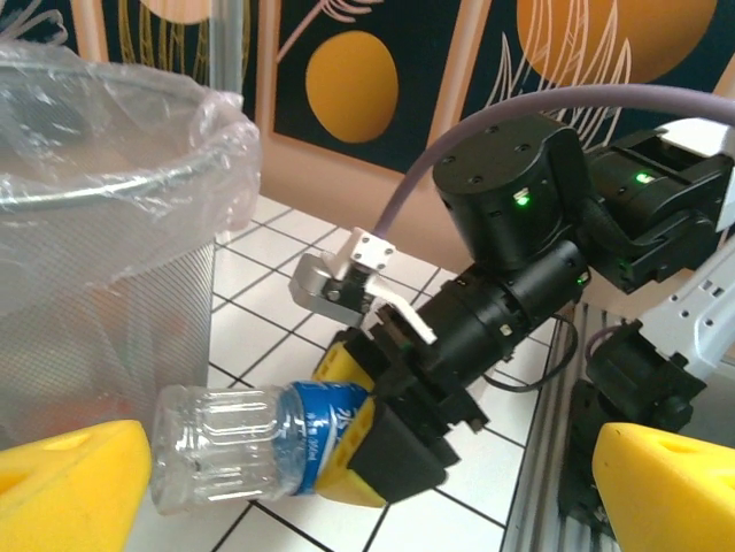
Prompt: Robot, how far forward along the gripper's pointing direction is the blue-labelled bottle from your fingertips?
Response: 10.7 cm

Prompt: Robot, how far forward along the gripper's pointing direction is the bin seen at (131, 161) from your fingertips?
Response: 33.7 cm

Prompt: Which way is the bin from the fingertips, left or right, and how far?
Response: 21.2 cm left

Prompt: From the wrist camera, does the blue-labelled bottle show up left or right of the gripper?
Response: left

